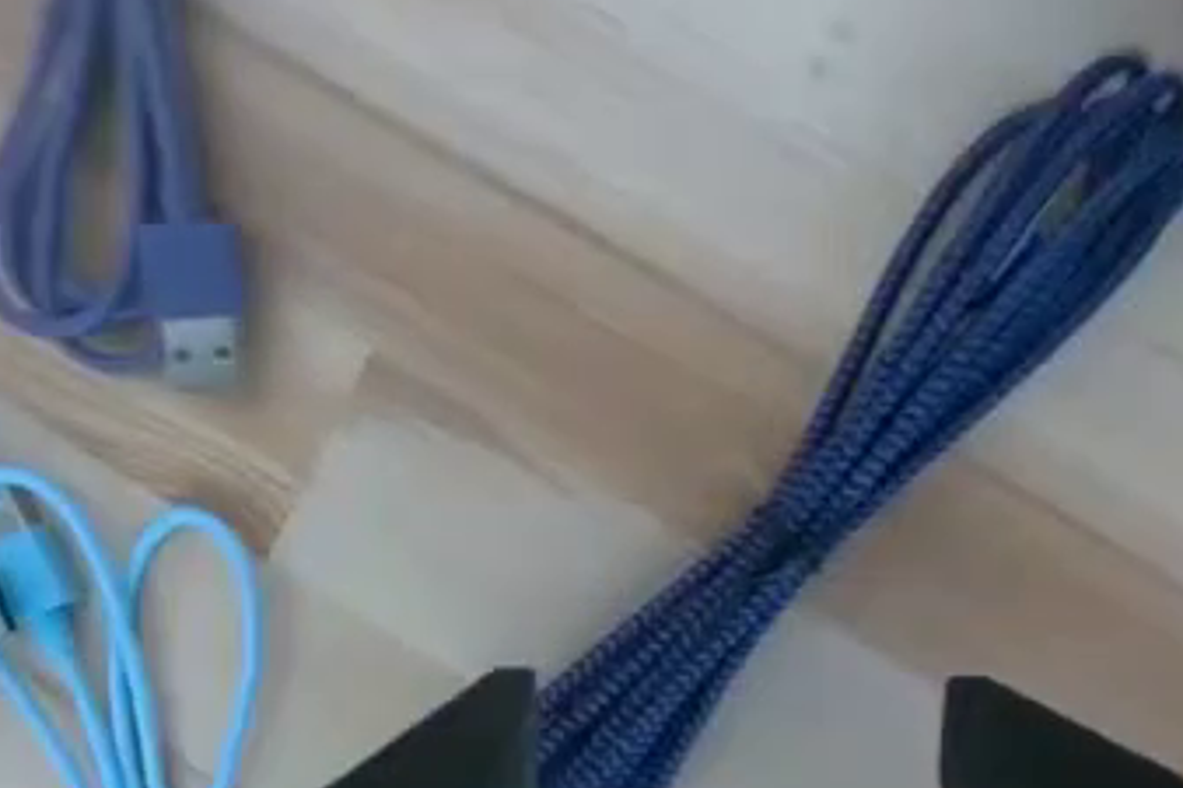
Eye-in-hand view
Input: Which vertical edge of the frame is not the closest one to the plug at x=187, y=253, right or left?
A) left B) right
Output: B
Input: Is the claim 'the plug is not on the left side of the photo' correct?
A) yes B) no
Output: B
